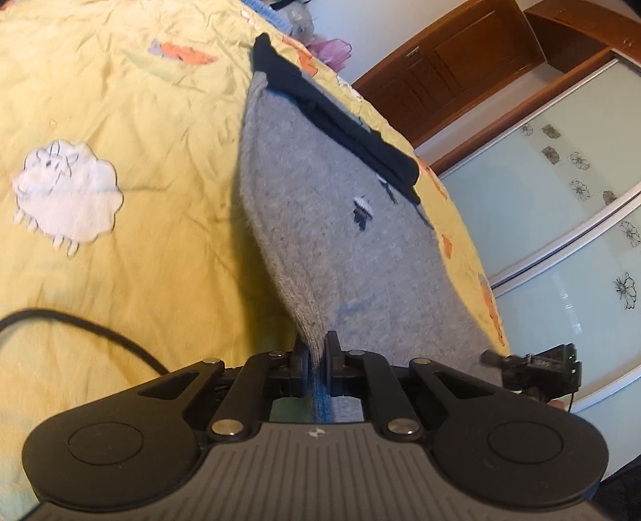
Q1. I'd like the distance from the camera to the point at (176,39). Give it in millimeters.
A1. Approx. 246 mm.

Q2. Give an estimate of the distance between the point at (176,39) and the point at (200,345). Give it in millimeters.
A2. Approx. 341 mm.

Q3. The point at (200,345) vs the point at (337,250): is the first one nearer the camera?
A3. Yes.

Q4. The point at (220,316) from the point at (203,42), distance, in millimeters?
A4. Approx. 356 mm.

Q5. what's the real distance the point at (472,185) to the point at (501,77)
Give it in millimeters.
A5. Approx. 1690 mm.

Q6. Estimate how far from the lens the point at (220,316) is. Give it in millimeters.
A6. Approx. 159 mm.

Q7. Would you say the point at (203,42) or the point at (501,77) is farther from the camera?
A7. The point at (501,77).

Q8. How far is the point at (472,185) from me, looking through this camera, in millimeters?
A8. Approx. 1427 mm.

